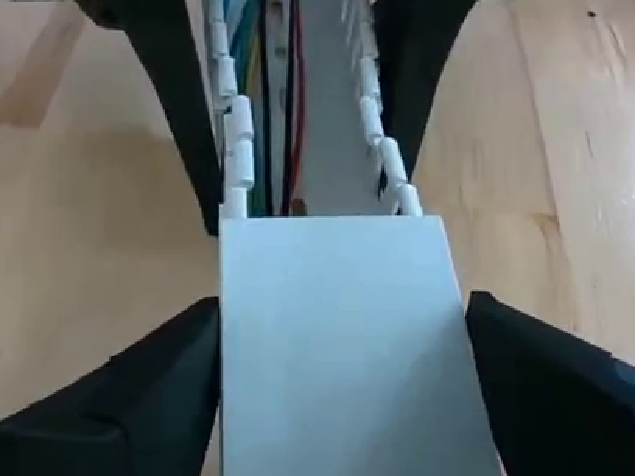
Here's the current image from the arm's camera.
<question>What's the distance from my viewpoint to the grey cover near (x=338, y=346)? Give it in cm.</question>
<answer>Somewhere near 9.5 cm.</answer>
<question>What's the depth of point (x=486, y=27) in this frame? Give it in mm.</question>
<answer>Approximately 203 mm.</answer>
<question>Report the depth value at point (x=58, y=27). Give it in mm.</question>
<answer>Its depth is about 191 mm.</answer>
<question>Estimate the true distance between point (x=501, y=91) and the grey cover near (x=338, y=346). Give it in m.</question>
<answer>It comes to 0.137 m.</answer>
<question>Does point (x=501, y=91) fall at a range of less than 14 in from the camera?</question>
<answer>Yes.</answer>
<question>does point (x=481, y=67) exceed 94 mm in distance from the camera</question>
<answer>Yes.</answer>
